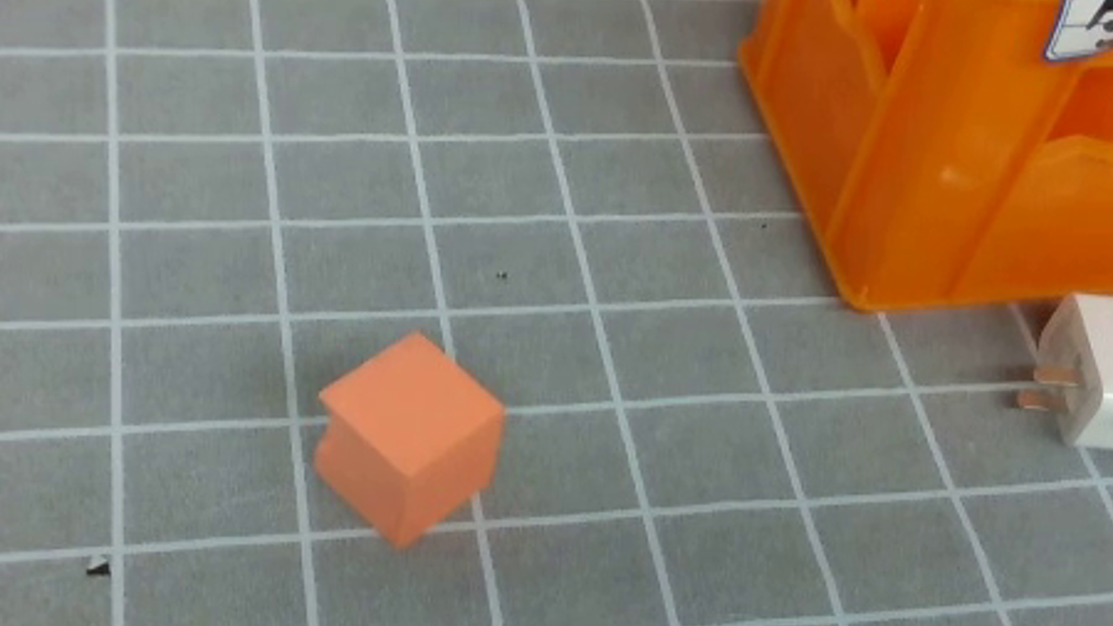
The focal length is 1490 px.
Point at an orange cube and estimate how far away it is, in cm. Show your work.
Position in the image: (406, 451)
Edges: (345, 498), (469, 374)
Span in the image = √((469 - 345)² + (498 - 374)²) = 175 px
Actual span ≈ 4.9 cm
Distance from the camera = focal length · actual span / span in the image = 1490 · 4.9 / 175 = 41.7 cm
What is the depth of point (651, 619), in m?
0.411
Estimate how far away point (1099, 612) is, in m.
0.439
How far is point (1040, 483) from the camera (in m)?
0.464
